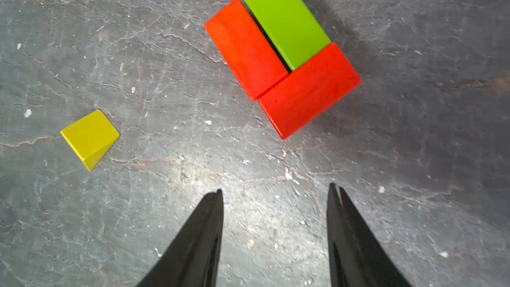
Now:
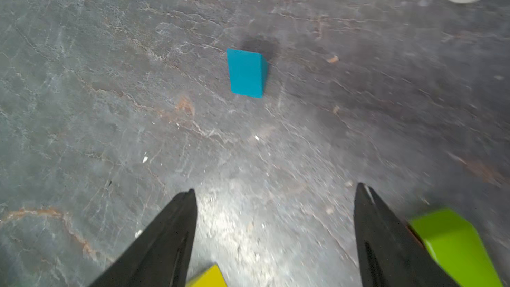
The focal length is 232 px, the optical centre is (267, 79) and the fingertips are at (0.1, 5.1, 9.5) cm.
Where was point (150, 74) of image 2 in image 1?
out of view
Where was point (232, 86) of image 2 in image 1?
out of view
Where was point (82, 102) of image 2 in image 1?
out of view
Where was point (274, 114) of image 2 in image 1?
out of view
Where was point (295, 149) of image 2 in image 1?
out of view
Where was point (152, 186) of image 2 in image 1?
[30, 67]
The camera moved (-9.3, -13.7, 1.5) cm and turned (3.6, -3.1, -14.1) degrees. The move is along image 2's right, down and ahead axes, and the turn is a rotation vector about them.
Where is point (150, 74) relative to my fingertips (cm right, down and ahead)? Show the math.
In image 1: out of view, so can't triangulate
Estimated depth ≈ 22.6 cm
Right of the camera = (x - centre x) × depth / focal length = (150 - 267) × 22.6 / 232 = -11.4 cm
Down from the camera = (y - centre y) × depth / focal length = (74 - 79) × 22.6 / 232 = -0.5 cm
Offset = (right, down, depth) - fingertips = (-11.4, -0.5, 22.6) - (0.1, 5.1, 9.5) = (-11.5, -5.6, 13.1) cm
Is that point where the fingertips would close? no
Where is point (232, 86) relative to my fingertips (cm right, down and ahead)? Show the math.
In image 1: out of view, so can't triangulate
Estimated depth ≈ 20.3 cm
Right of the camera = (x - centre x) × depth / focal length = (232 - 267) × 20.3 / 232 = -3.1 cm
Down from the camera = (y - centre y) × depth / focal length = (86 - 79) × 20.3 / 232 = 0.6 cm
Offset = (right, down, depth) - fingertips = (-3.1, 0.6, 20.3) - (0.1, 5.1, 9.5) = (-3.2, -4.5, 10.8) cm
Is that point where the fingertips would close? no
